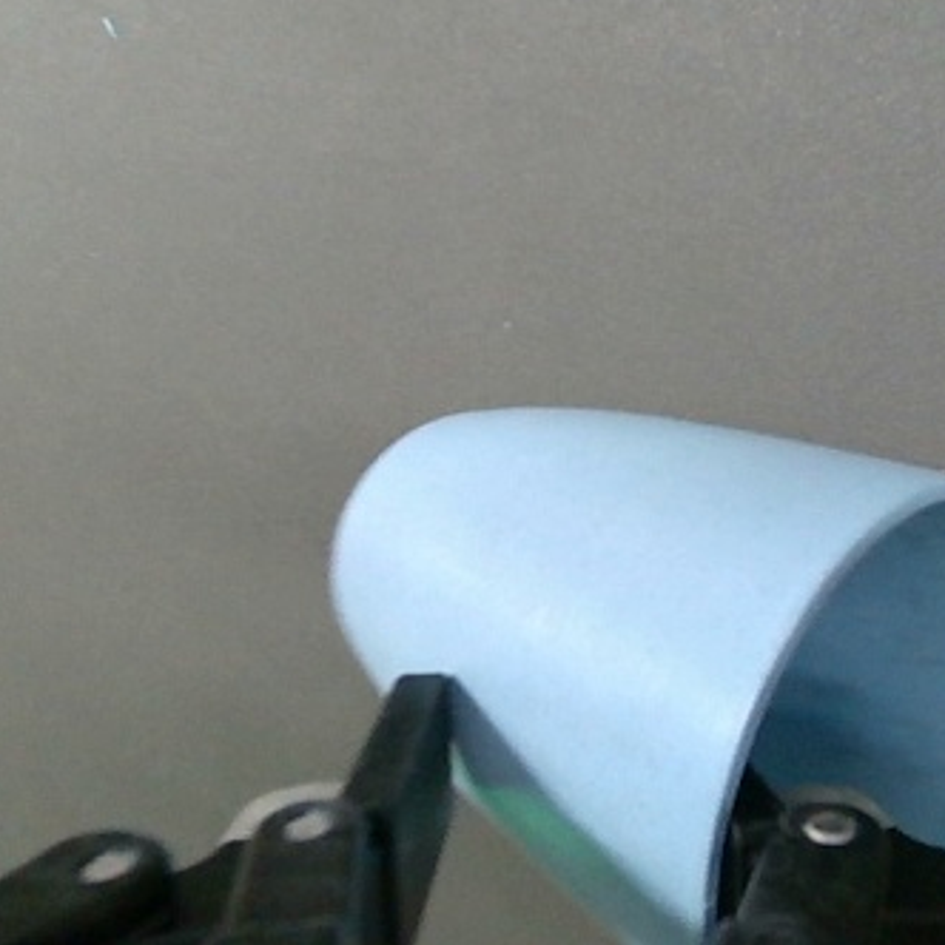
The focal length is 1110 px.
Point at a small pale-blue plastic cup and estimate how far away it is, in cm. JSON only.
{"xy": [664, 604], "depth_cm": 13.2}
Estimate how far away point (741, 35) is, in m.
0.207
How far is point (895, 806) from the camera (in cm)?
16.9
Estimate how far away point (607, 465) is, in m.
0.157
